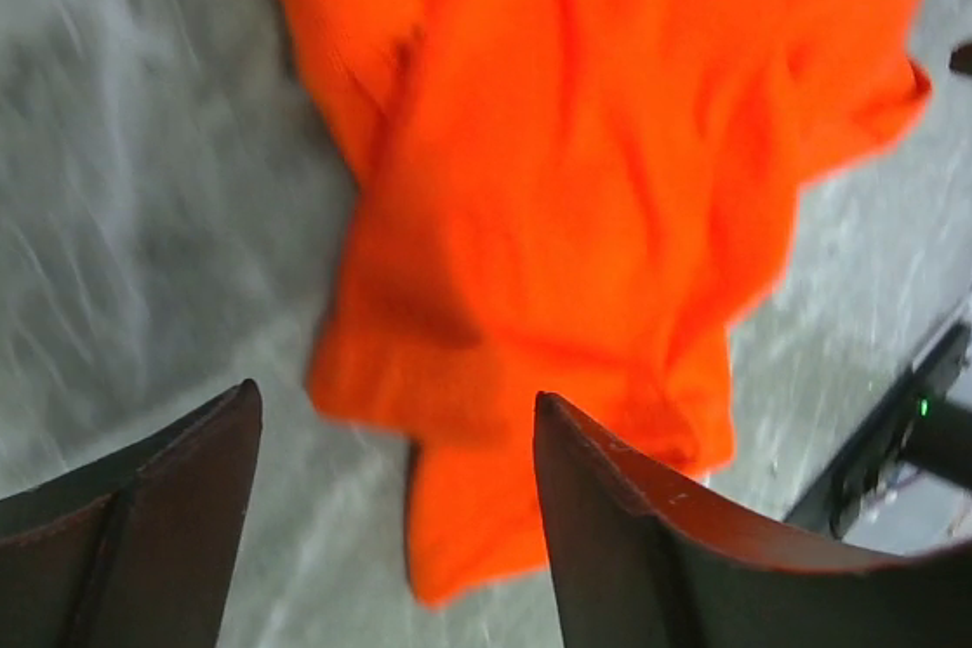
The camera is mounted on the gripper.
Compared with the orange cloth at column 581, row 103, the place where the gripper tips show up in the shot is lower.
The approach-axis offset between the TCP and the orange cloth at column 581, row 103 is 74 mm.
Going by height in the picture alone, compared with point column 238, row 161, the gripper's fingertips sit lower.
